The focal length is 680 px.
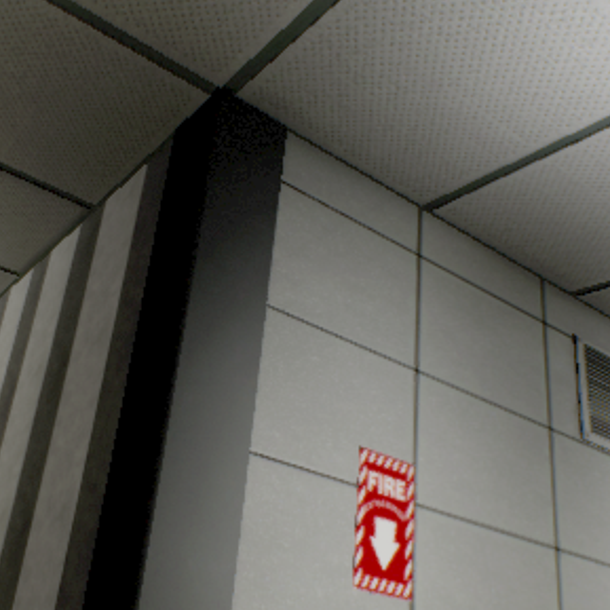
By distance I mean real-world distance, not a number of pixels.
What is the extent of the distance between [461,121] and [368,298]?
26.3 inches

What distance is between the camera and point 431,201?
2.90 meters

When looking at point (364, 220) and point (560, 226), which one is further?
point (560, 226)

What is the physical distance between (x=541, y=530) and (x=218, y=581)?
1565 mm

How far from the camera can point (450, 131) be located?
8.20 ft

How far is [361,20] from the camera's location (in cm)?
207

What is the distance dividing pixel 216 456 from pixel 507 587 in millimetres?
1355

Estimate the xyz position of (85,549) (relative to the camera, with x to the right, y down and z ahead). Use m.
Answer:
(-0.68, 0.76, 1.96)

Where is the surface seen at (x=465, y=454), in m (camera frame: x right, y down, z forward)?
(0.56, 0.57, 2.69)

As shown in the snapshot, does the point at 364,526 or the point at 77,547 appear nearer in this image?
the point at 77,547

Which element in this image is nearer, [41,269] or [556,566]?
[556,566]

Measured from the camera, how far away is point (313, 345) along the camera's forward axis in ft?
7.60

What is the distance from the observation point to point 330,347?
2.37 m

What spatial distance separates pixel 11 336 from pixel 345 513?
2243 millimetres

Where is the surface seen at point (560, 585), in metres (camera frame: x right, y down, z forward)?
(0.94, 1.09, 2.85)

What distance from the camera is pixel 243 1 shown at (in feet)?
6.57

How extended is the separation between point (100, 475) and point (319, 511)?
2.29 feet

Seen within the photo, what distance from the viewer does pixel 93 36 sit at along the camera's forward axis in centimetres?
212

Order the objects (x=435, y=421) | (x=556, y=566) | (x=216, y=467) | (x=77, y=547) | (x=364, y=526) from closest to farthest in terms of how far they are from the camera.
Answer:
(x=216, y=467)
(x=77, y=547)
(x=364, y=526)
(x=435, y=421)
(x=556, y=566)

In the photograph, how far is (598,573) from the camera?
3.04m

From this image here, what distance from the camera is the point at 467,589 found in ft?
8.15

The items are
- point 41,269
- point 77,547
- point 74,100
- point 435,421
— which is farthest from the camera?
point 41,269

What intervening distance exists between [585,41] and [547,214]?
0.88 metres
